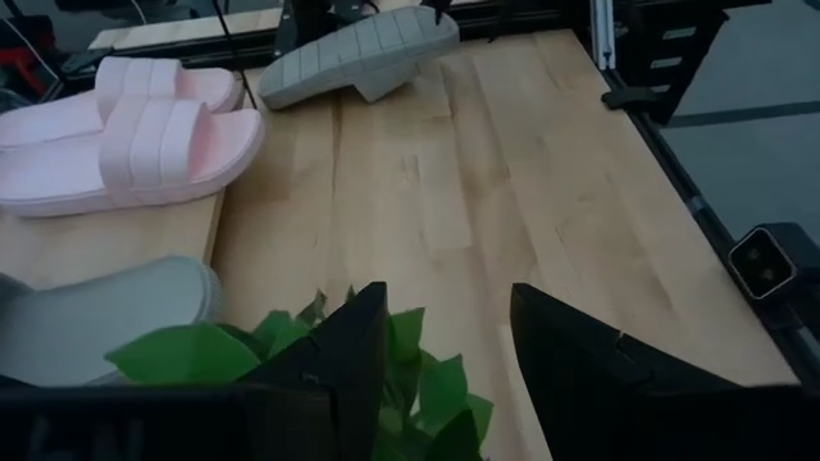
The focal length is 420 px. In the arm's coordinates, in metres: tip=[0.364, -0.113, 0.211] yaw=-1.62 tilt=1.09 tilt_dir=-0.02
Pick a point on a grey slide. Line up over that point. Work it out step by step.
Grey slide: pixel (365, 56)
Going straight down, the gripper lands: below the picture
Offset right in the picture ≈ -0.072 m
Offset up in the picture ≈ 0.403 m
Picture right, in the arm's axes = (cos(yaw), sin(yaw)) = (cos(-1.62), sin(-1.62)) = (-0.049, -0.999)
Picture up, in the arm's axes = (-sin(yaw), cos(yaw)) = (0.999, -0.049)
Move = offset right × picture right + offset up × picture up = -0.072 × (-0.049, -0.999) + 0.403 × (0.999, -0.049) = (0.406, 0.052) m
Goal = tip + move = (0.364, -0.113) + (0.406, 0.052) = (0.770, -0.061) m
Length of the move = √(0.406² + 0.052²) = 0.409 m
Already lined up (within 0.02 m)? 0.409 ≥ 0.02, so no
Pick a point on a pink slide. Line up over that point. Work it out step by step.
Pink slide: pixel (172, 149)
Going straight down, the gripper lands: below the picture
Offset right in the picture ≈ -0.227 m
Offset up in the picture ≈ 0.235 m
Picture right, in the arm's axes = (cos(yaw), sin(yaw)) = (cos(-1.62), sin(-1.62)) = (-0.049, -0.999)
Picture up, in the arm's axes = (-sin(yaw), cos(yaw)) = (0.999, -0.049)
Move = offset right × picture right + offset up × picture up = -0.227 × (-0.049, -0.999) + 0.235 × (0.999, -0.049) = (0.246, 0.215) m
Goal = tip + move = (0.364, -0.113) + (0.246, 0.215) = (0.610, 0.102) m
Length of the move = √(0.246² + 0.215²) = 0.327 m
Already lined up (within 0.02 m)? 0.327 ≥ 0.02, so no
